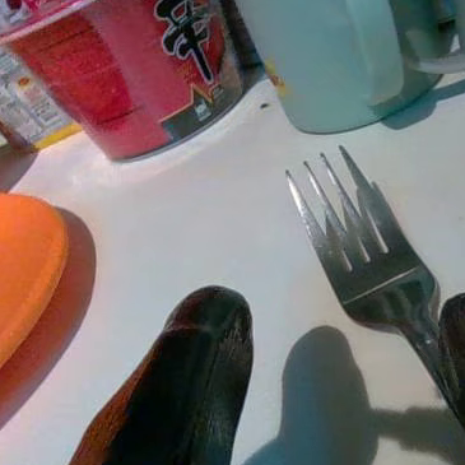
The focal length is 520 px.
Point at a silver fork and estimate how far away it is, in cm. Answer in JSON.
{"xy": [384, 284], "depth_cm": 14.2}
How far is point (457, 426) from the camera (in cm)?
10.8
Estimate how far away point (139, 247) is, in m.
0.221
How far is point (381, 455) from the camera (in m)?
0.110
